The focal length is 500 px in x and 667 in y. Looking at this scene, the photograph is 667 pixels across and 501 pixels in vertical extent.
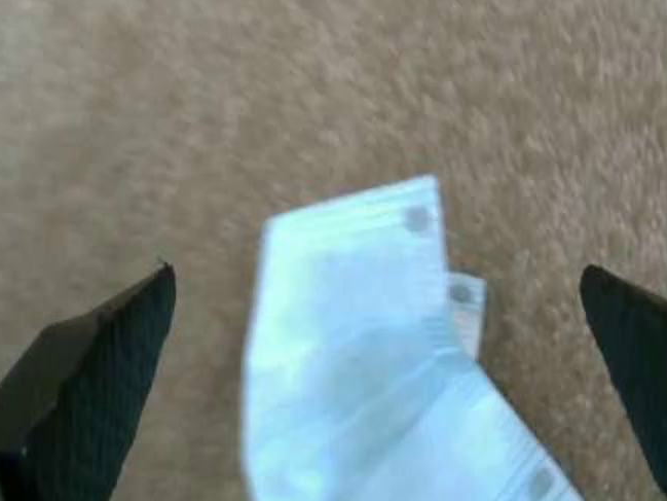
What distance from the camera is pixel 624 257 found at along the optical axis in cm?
19.1

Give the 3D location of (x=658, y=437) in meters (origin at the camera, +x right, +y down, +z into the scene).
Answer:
(0.063, 0.027, 0.094)

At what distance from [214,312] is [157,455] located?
5.2cm

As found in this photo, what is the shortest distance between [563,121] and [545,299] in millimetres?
64

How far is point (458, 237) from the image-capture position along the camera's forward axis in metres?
0.211

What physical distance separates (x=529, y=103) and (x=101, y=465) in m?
0.204

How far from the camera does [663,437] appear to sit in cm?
9.3

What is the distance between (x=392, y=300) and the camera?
0.617 ft

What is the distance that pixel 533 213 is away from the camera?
20.7 cm

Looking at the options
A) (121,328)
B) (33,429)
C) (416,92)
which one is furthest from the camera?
(416,92)

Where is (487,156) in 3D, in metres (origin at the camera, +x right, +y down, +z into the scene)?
(0.068, -0.031, 0.220)

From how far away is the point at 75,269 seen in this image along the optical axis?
10.11 inches

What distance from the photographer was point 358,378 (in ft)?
0.606

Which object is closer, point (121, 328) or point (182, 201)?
point (121, 328)

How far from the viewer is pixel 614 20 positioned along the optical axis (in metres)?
0.227

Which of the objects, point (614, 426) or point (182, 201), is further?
point (182, 201)

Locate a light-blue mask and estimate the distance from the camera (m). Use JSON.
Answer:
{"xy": [380, 412], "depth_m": 0.181}

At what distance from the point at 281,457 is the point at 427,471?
53 mm
